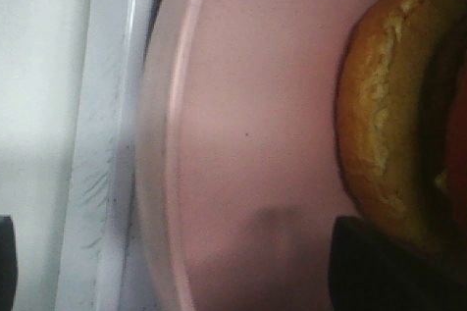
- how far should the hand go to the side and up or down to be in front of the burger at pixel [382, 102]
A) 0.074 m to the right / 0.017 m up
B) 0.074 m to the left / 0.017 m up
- A) 0.074 m to the right / 0.017 m up
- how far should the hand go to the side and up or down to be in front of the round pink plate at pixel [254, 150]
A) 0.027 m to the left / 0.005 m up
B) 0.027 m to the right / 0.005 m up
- B) 0.027 m to the right / 0.005 m up
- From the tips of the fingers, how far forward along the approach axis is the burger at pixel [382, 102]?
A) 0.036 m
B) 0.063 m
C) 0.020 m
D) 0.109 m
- B) 0.063 m
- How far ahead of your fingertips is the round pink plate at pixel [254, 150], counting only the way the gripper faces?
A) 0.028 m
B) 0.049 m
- B) 0.049 m
